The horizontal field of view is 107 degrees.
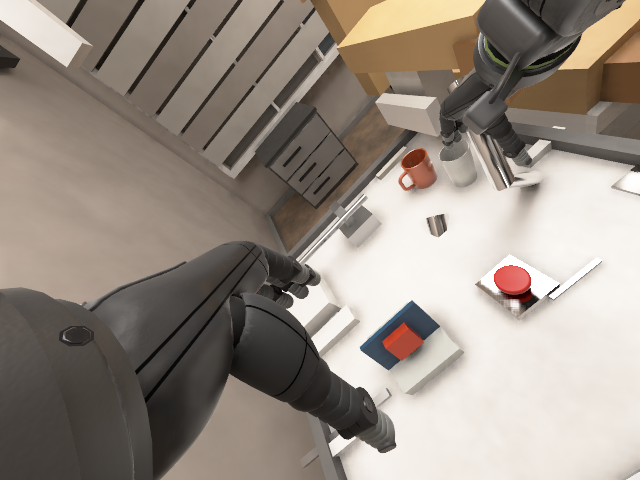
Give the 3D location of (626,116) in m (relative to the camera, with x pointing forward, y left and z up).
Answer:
(0.997, -1.282, 0.516)

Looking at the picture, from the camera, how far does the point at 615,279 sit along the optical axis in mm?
394

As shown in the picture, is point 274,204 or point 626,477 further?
point 274,204

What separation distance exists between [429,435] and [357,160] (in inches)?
98.77

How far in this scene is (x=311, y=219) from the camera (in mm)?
2641

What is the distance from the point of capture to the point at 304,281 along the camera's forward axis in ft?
0.53

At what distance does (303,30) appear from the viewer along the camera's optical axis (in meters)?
2.31

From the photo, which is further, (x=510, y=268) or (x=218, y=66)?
(x=218, y=66)

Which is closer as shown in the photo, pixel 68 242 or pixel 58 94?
pixel 68 242

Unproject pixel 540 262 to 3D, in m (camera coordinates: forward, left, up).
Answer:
(0.468, -0.433, -0.044)

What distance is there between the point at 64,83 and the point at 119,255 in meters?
1.95

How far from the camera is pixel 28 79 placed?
1.56m

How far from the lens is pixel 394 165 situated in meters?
0.87

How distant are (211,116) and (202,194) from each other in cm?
83.4

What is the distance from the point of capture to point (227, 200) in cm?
264.0

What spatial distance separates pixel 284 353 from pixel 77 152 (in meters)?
1.95

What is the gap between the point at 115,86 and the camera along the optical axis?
2.05 meters

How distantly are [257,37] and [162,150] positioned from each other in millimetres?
1400

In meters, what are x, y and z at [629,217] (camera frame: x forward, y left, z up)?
(0.419, -0.544, 0.040)

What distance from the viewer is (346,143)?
2953mm

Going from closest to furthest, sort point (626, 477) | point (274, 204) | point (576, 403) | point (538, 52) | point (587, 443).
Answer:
point (538, 52) < point (626, 477) < point (587, 443) < point (576, 403) < point (274, 204)

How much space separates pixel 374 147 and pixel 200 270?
2721mm

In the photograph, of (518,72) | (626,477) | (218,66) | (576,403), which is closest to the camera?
(518,72)
